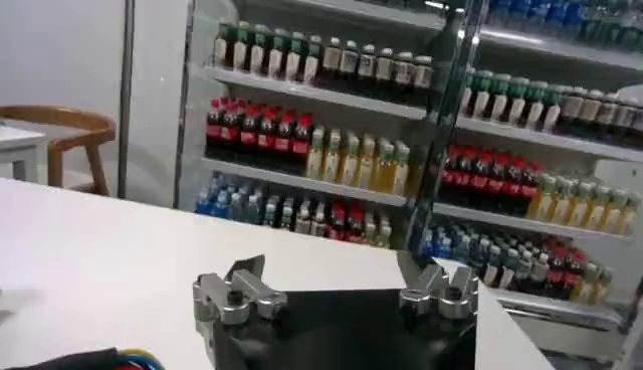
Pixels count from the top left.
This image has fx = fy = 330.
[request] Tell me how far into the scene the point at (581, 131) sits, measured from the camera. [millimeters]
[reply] 1364mm
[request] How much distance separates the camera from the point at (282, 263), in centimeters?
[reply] 52.9cm
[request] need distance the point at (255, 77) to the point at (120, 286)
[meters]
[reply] 1.058m
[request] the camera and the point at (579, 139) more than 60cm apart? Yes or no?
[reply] yes
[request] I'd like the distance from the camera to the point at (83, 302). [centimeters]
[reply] 36.5cm
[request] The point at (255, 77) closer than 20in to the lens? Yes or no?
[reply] no
